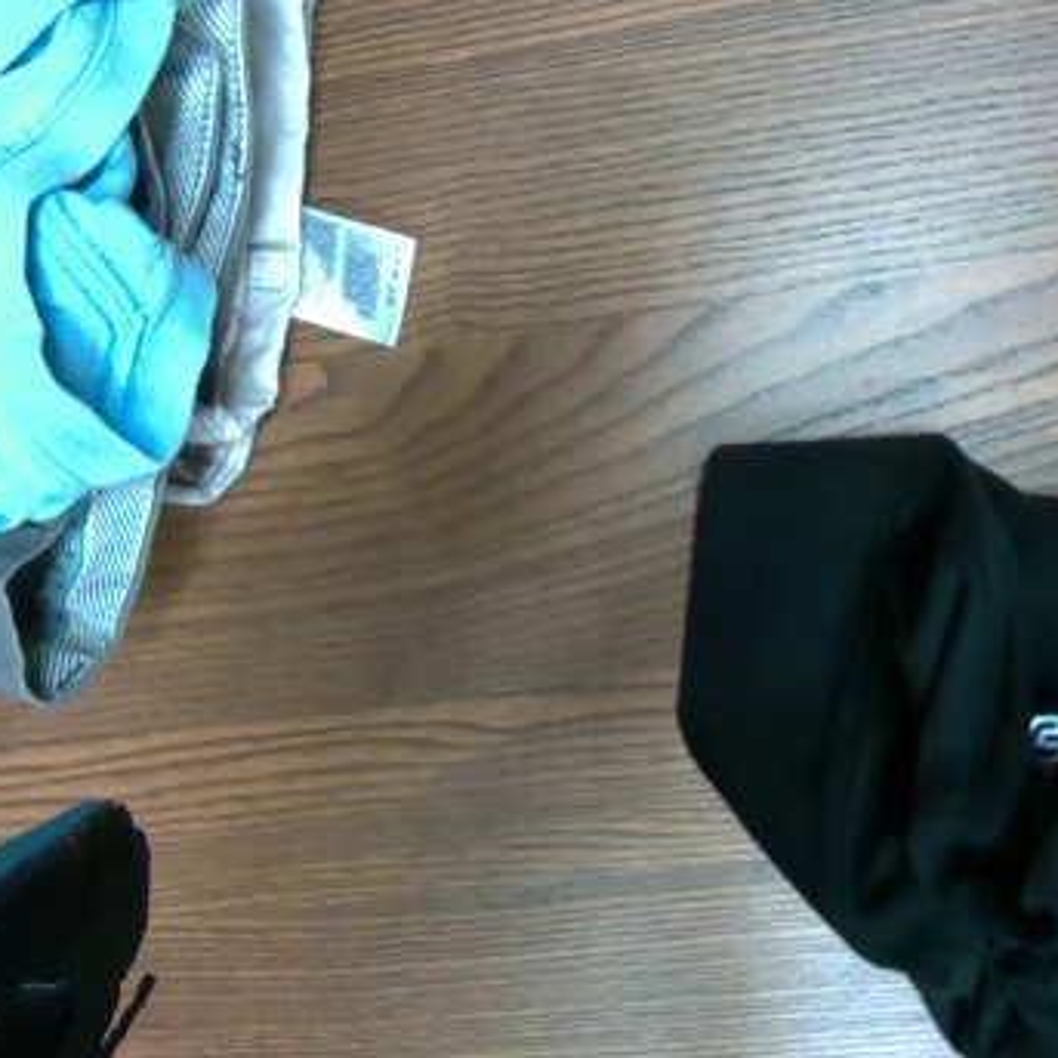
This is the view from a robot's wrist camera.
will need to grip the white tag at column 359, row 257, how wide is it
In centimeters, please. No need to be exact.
Approximately 3 centimeters.
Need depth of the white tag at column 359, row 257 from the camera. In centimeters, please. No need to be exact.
Approximately 33 centimeters.
